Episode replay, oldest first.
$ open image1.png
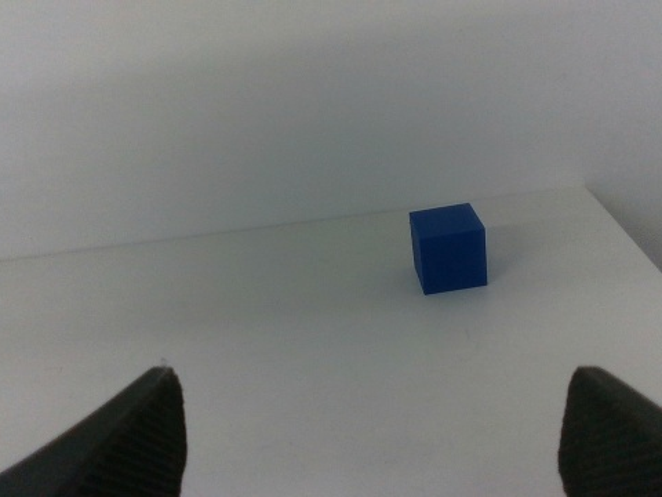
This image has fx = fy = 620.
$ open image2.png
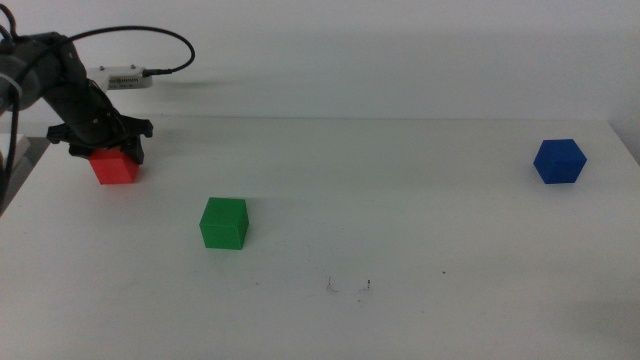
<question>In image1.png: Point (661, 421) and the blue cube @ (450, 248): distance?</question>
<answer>38.1 cm.</answer>
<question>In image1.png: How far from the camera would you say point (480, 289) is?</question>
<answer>49.4 cm.</answer>
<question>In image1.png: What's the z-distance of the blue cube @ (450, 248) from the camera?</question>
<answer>47.0 cm.</answer>
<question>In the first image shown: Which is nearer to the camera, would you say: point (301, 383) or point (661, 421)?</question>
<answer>Point (661, 421).</answer>
